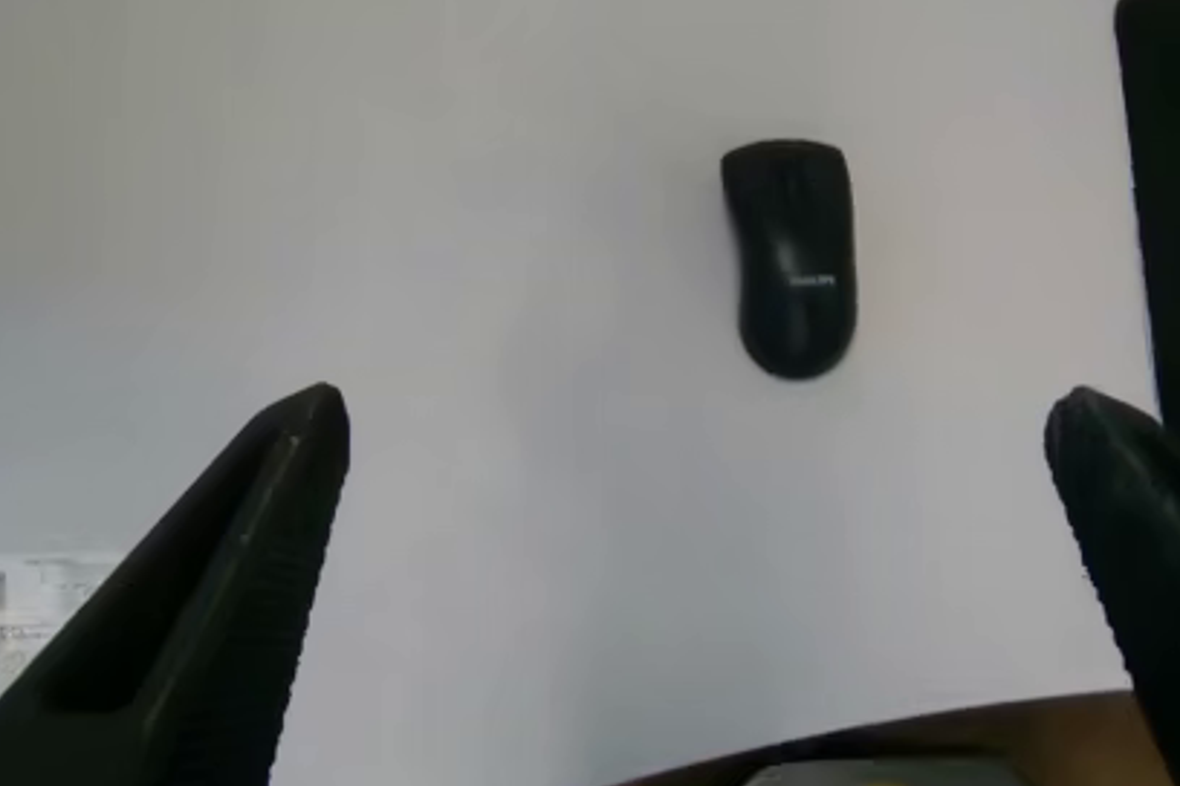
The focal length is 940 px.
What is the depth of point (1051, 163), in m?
0.46
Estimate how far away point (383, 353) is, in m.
0.41
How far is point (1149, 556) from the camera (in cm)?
9.9
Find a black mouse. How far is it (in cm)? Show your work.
Position in the image: (788, 174)
Edge pixels: (781, 143), (809, 378)
Apparent span = sqrt((809 - 781)^2 + (378 - 143)^2) = 237 px
Physical span: about 10.7 cm
Distance from the camera = focal length * physical span / apparent span = 940 * 10.7 / 237 = 42.4 cm
